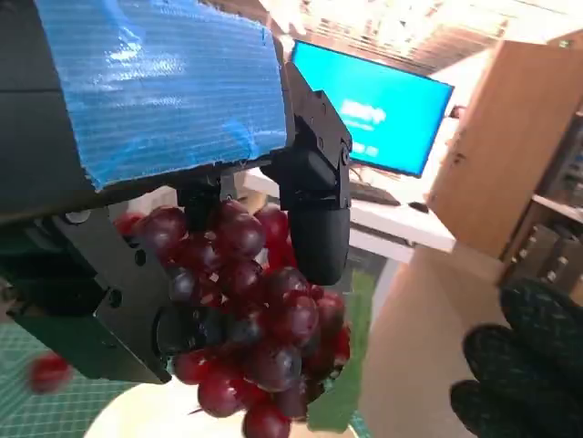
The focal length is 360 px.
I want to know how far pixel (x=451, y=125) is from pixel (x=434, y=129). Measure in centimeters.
Straight-line distance, pixel (x=451, y=125) to pixel (x=434, y=129): 256.3 cm.
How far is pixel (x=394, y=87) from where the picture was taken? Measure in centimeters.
Pixel (x=394, y=87) has a depth from the camera of 121.3 cm.
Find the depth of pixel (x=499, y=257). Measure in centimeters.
Pixel (x=499, y=257) lies at roughly 305.8 cm from the camera.
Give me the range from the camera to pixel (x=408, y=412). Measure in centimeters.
Measured from the camera, pixel (x=408, y=412) is 133.4 cm away.
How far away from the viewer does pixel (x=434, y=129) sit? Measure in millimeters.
The range from the camera to pixel (x=434, y=129) is 1248 mm.
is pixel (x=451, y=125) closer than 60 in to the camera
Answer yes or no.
no
